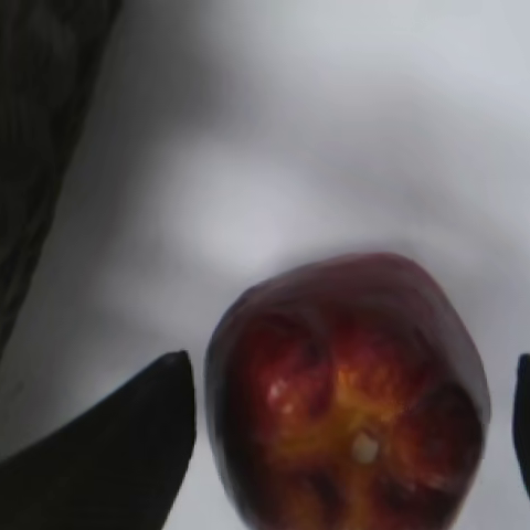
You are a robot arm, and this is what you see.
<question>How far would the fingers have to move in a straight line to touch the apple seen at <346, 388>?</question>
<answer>The apple seen at <346, 388> is 2 cm away.</answer>
